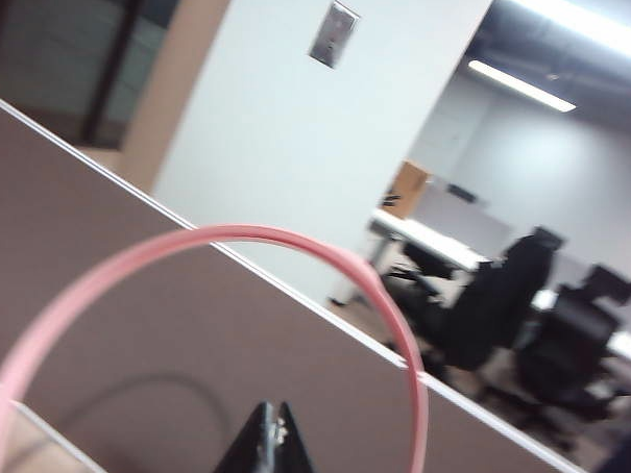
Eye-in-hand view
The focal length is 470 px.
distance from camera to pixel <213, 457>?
0.51 metres
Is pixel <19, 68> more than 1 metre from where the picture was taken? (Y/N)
Y
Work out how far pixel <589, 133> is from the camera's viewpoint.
4.78 metres
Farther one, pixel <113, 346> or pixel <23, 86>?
pixel <23, 86>
